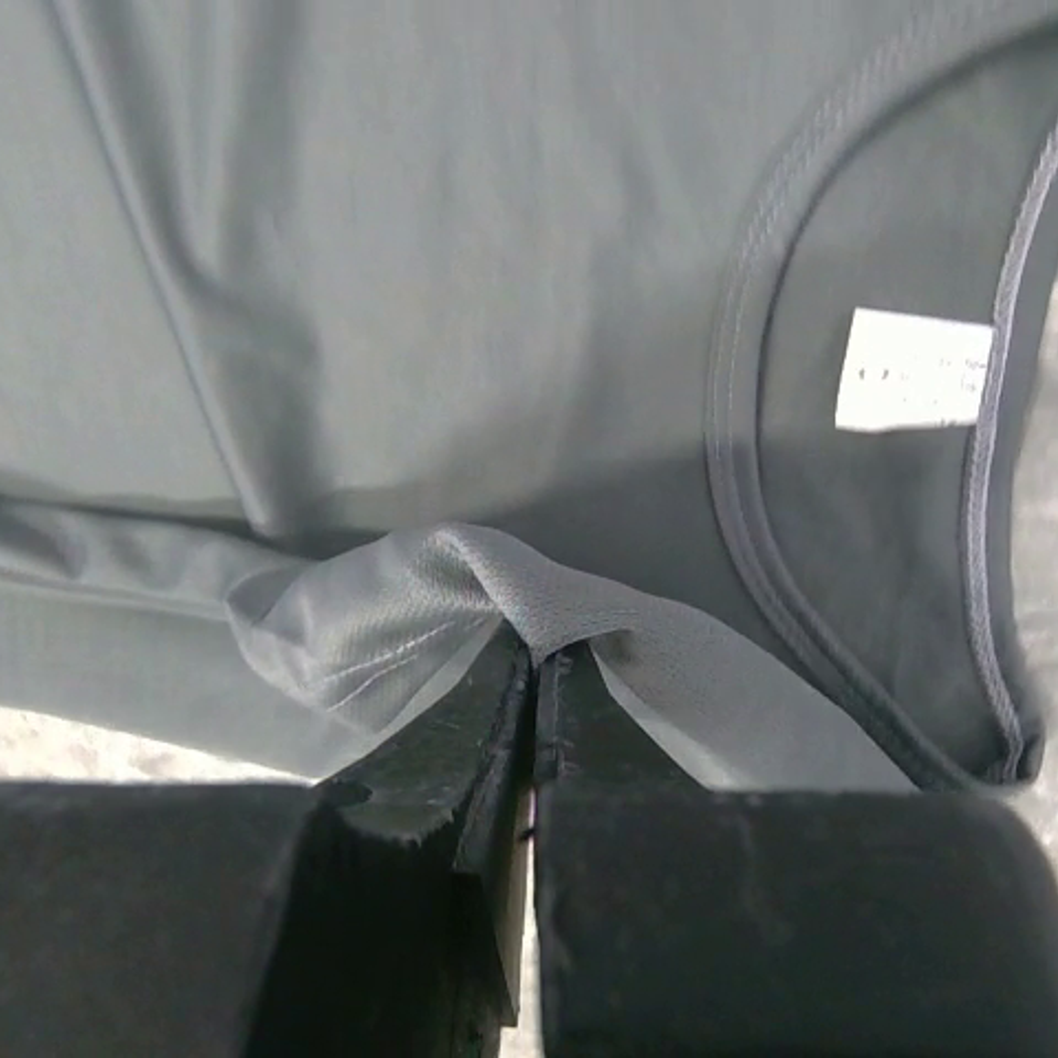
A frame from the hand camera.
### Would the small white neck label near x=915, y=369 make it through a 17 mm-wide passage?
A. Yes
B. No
B

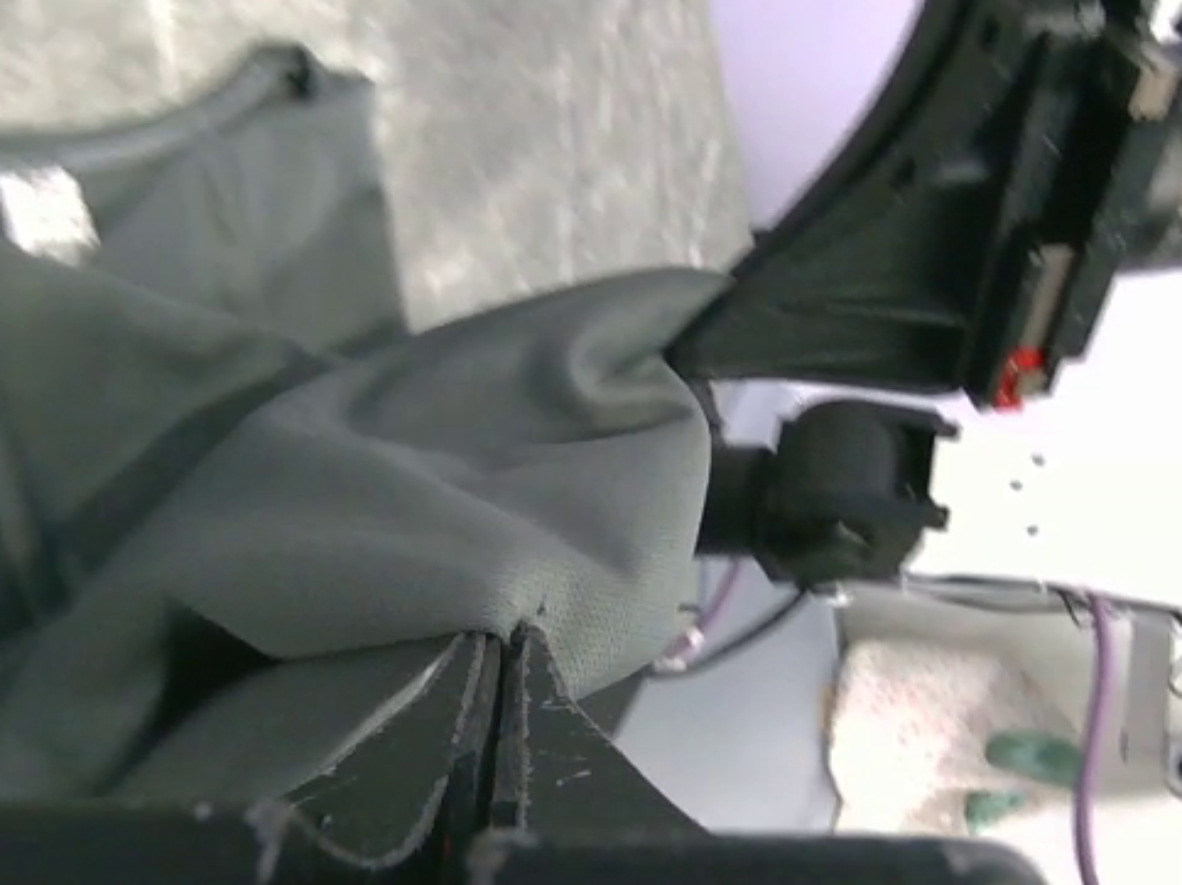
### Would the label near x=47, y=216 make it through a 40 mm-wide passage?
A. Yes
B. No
A

